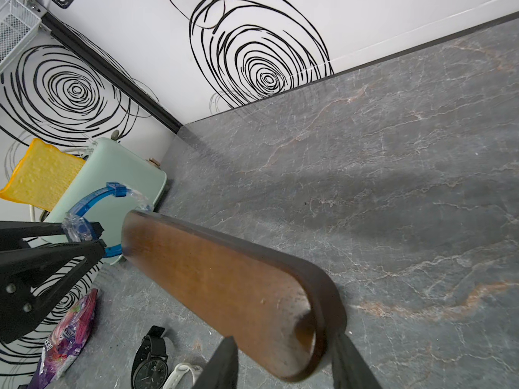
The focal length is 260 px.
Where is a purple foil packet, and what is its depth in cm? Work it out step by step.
Position in the image: (63, 337)
Endpoints: (52, 332), (80, 352)
Span in pixels = √((80 - 52)² + (352 - 332)²) = 34 px
Real span ≈ 6.9 cm
Depth = focal length · real span / span in pixels = 260 · 6.9 / 34 = 52.8 cm
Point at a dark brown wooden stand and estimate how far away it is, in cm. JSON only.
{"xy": [228, 286], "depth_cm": 13.2}
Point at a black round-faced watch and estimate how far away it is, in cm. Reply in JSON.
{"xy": [152, 363], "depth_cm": 33.5}
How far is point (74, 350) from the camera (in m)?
0.502
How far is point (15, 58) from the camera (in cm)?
55.3
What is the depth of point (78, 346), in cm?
50.2
